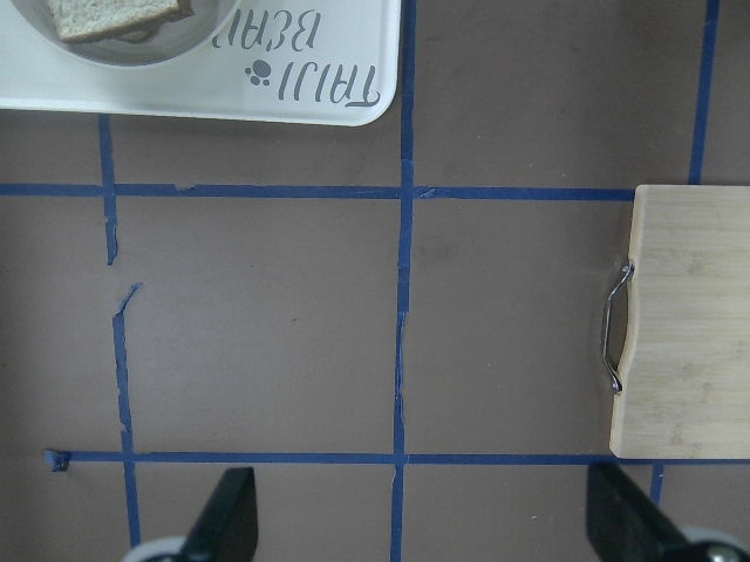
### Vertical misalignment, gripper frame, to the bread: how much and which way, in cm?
21.9 centimeters up

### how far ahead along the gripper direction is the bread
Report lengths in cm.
roughly 25.6 centimeters

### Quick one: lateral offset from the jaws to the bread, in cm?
22.6 centimeters left

